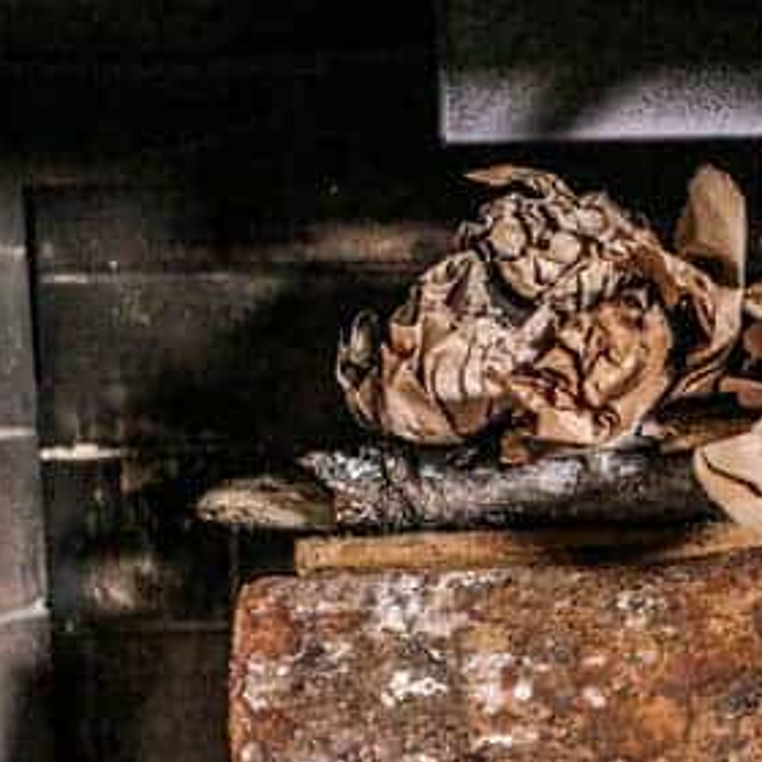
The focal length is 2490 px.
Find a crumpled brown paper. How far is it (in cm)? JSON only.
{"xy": [551, 319], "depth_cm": 88.9}
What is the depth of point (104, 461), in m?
1.066
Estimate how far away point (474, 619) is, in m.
0.871
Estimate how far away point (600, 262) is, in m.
0.901
